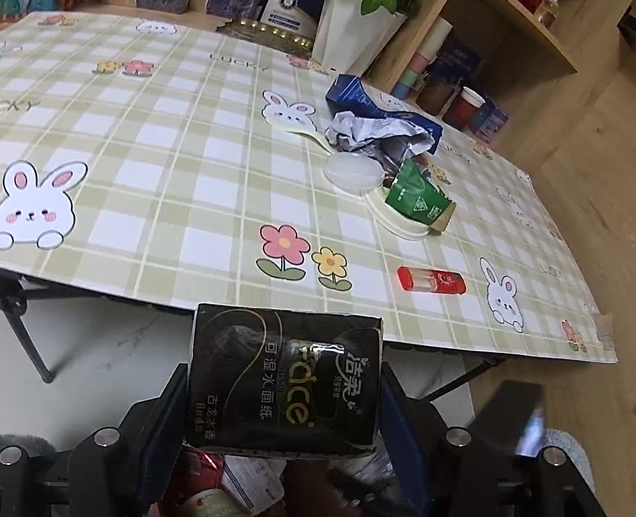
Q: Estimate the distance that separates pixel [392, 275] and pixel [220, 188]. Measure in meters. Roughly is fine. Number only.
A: 0.17
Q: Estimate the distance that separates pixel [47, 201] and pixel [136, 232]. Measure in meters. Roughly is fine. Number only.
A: 0.08
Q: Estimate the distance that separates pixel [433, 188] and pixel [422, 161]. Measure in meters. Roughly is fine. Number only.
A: 0.20
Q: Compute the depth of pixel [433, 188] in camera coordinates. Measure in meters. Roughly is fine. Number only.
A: 0.34
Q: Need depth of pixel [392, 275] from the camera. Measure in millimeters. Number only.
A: 312
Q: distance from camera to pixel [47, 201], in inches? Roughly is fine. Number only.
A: 8
